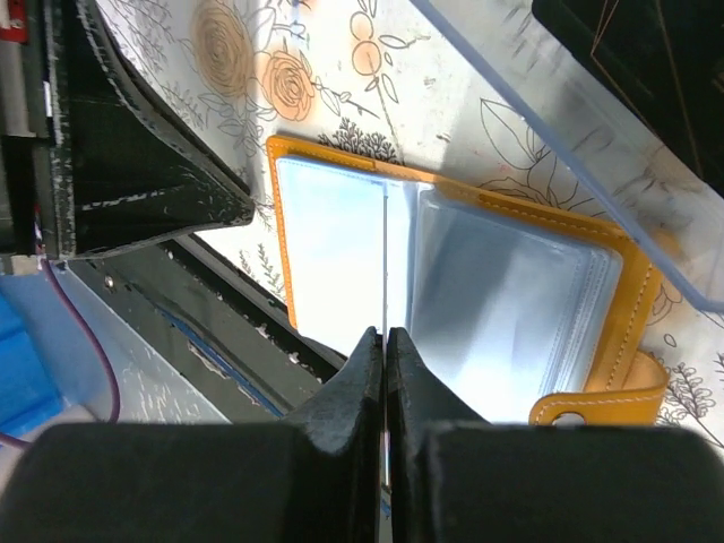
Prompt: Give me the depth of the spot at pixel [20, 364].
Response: 69.8 cm

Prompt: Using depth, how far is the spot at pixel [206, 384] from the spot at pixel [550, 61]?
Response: 32.9 cm

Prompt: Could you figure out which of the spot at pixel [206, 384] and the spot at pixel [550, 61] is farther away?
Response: the spot at pixel [206, 384]

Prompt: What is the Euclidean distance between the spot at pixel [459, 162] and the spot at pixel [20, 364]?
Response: 75.4 cm

